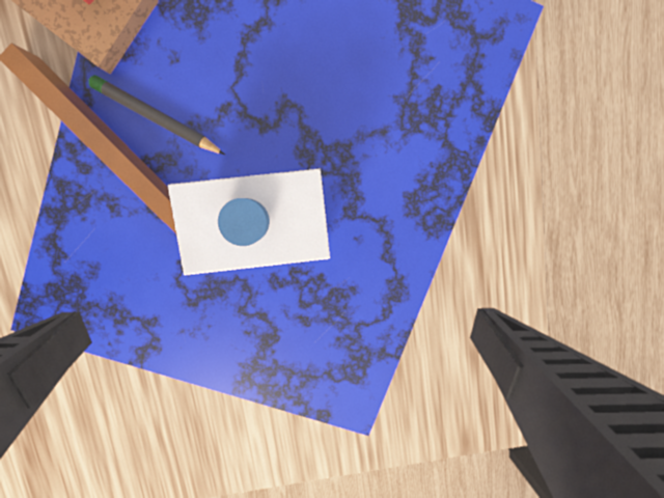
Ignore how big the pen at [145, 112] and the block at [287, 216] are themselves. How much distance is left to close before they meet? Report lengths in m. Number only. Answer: 0.021
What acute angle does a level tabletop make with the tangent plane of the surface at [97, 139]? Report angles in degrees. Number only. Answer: 1
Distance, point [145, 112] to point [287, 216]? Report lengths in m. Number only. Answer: 0.123
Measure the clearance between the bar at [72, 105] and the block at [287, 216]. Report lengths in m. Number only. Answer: 0.007
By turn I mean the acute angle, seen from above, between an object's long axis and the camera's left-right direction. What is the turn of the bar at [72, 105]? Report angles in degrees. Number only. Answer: 47
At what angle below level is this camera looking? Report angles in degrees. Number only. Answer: 81
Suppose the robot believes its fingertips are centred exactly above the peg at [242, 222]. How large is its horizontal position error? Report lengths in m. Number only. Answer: 0.033
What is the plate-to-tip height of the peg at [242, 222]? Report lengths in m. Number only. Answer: 0.010
